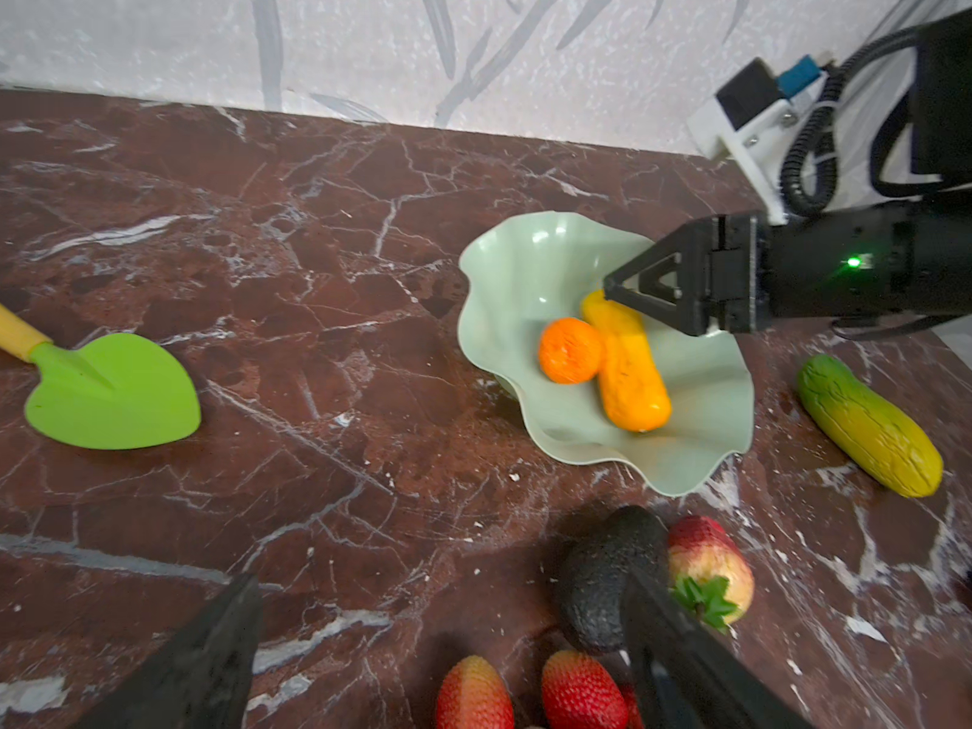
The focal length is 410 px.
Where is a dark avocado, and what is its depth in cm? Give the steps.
Location: (627, 545)
Edge pixels: (568, 638), (655, 516)
Apparent size = sqrt((655 - 568)**2 + (638 - 516)**2) = 150 px
Physical size ~ 8.9 cm
Distance from the camera = focal length * physical size / apparent size = 410 * 8.9 / 150 = 24.3 cm
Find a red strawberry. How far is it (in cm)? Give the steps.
Location: (578, 689)
Edge pixels: (542, 689), (618, 689)
Apparent size = 618 - 542 = 76 px
Physical size ~ 3.7 cm
Distance from the camera = focal length * physical size / apparent size = 410 * 3.7 / 76 = 20.0 cm
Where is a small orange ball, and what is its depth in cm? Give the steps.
Location: (570, 353)
Edge pixels: (570, 318), (570, 383)
Apparent size = 383 - 318 = 65 px
Physical size ~ 4.6 cm
Distance from the camera = focal length * physical size / apparent size = 410 * 4.6 / 65 = 29.0 cm
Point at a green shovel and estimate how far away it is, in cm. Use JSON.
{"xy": [112, 398], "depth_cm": 25.0}
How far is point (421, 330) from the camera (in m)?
0.335
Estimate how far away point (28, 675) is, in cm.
18.3
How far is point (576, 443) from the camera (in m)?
0.274
